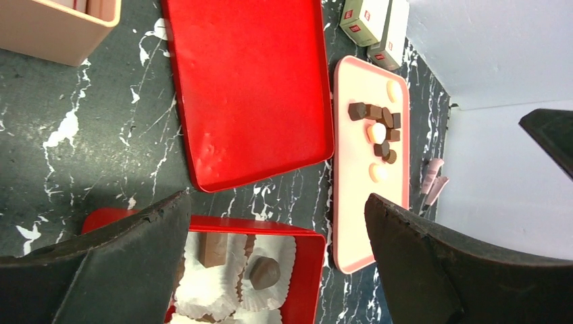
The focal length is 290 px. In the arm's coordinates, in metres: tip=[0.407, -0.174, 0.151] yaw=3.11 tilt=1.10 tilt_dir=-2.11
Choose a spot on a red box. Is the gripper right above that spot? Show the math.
Red box: pixel (299, 307)
Spot straight below the gripper: (168, 187)
Gap right in the picture: about 0.122 m
Gap up in the picture: about -0.126 m
Picture right, in the arm's axes = (cos(yaw), sin(yaw)) = (cos(3.11), sin(3.11)) = (-1.000, 0.032)
Picture up, in the arm's axes = (-sin(yaw), cos(yaw)) = (-0.032, -1.000)
Move = gap right * picture right + gap up * picture up = 0.122 * (-1.000, 0.032) + (-0.126) * (-0.032, -1.000) = (-0.118, 0.130) m
New position = tip + move = (0.407, -0.174) + (-0.118, 0.130) = (0.289, -0.044) m
Length of the move = sqrt((-0.118)^2 + 0.130^2) = 0.176 m
Lined up (within 0.02 m)? 0.176 >= 0.02, so no
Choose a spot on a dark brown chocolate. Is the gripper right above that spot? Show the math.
Dark brown chocolate: pixel (265, 271)
Spot straight below the gripper: (168, 187)
Gap right in the picture: about 0.092 m
Gap up in the picture: about -0.087 m
Picture right, in the arm's axes = (cos(yaw), sin(yaw)) = (cos(3.11), sin(3.11)) = (-1.000, 0.032)
Picture up, in the arm's axes = (-sin(yaw), cos(yaw)) = (-0.032, -1.000)
Move = gap right * picture right + gap up * picture up = 0.092 * (-1.000, 0.032) + (-0.087) * (-0.032, -1.000) = (-0.089, 0.090) m
New position = tip + move = (0.407, -0.174) + (-0.089, 0.090) = (0.318, -0.084) m
Length of the move = sqrt((-0.089)^2 + 0.090^2) = 0.127 m
Lined up (within 0.02 m)? 0.127 >= 0.02, so no
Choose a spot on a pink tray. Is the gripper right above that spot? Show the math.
Pink tray: pixel (361, 79)
Spot straight below the gripper: (168, 187)
Gap right in the picture: about 0.288 m
Gap up in the picture: about 0.153 m
Picture right, in the arm's axes = (cos(yaw), sin(yaw)) = (cos(3.11), sin(3.11)) = (-1.000, 0.032)
Picture up, in the arm's axes = (-sin(yaw), cos(yaw)) = (-0.032, -1.000)
Move = gap right * picture right + gap up * picture up = 0.288 * (-1.000, 0.032) + 0.153 * (-0.032, -1.000) = (-0.293, -0.144) m
New position = tip + move = (0.407, -0.174) + (-0.293, -0.144) = (0.114, -0.318) m
Length of the move = sqrt((-0.293)^2 + (-0.144)^2) = 0.326 m
Lined up (within 0.02 m)? 0.326 >= 0.02, so no
